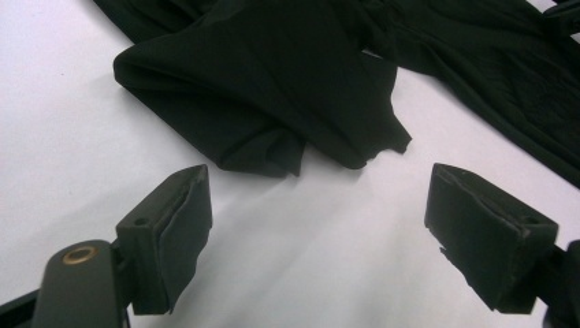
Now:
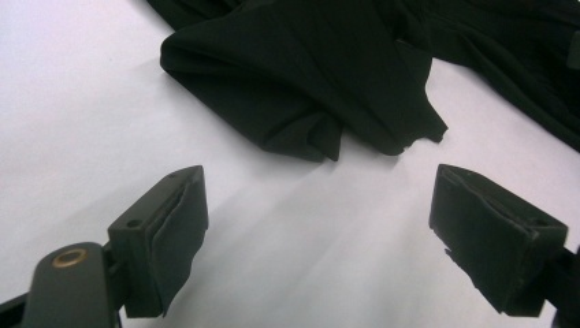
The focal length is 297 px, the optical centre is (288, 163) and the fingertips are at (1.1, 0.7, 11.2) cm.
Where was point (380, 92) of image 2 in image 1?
[343, 105]
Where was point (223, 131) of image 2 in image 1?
[182, 149]
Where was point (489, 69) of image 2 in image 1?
[452, 78]
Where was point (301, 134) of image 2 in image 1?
[260, 151]
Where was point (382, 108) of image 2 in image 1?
[344, 122]
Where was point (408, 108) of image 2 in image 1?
[372, 120]
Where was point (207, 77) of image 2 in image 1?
[165, 93]
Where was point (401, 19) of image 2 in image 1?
[365, 30]
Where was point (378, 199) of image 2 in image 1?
[341, 213]
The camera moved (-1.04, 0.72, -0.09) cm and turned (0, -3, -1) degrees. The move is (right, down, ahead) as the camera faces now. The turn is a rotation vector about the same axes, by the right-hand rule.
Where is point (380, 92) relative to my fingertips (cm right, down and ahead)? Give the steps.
Same point in image 1: (343, 105)
Lens distortion: small
Without the rotation = (343, 105) rotated by (0, 3, 1) degrees = (360, 105)
Disparity in x = 360 − 380 = -20 px
Pixels from centre = 360 − 288 = 72 px
Depth = (focal length × move right − pixels from centre × move ahead) ÷ disparity = (297 × (-1.04) − 72 × (-0.09)) ÷ (-20) = (-308.88 − (-6.48)) ÷ (-20) = -302.4 ÷ (-20) = 15.1 cm
Right of the camera = (x − centre x) × depth ÷ focal length = (380 − 288) × 15.1 ÷ 297 = 4.7 cm
Down from the camera = (y − centre y) × depth ÷ focal length = (92 − 163) × 15.1 ÷ 297 = -3.6 cm
From the fingertips = (right, down, depth) − fingertips = (4.7, -3.6, 15.1) − (1.1, 0.7, 11.2) = (3.6, -4.3, 3.9) cm
Between the fingers? no
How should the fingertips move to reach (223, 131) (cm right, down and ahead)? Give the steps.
Same point in image 1: (182, 149)
Lens distortion: small
Without the rotation = (182, 149) rotated by (0, 3, 1) degrees = (199, 148)
Disparity in x = 199 − 223 = -24 px
Pixels from centre = 199 − 288 = -89 px
Depth = (focal length × move right − pixels from centre × move ahead) ÷ disparity = (297 × (-1.04) − (-89) × (-0.09)) ÷ (-24) = (-308.88 − 8.01) ÷ (-24) = -316.89 ÷ (-24) = 13.2 cm
Right of the camera = (x − centre x) × depth ÷ focal length = (223 − 288) × 13.2 ÷ 297 = -2.9 cm
Down from the camera = (y − centre y) × depth ÷ focal length = (131 − 163) × 13.2 ÷ 297 = -1.4 cm
From the fingertips = (right, down, depth) − fingertips = (-2.9, -1.4, 13.2) − (1.1, 0.7, 11.2) = (-4.0, -2.1, 2.0) cm
Between the fingers? no
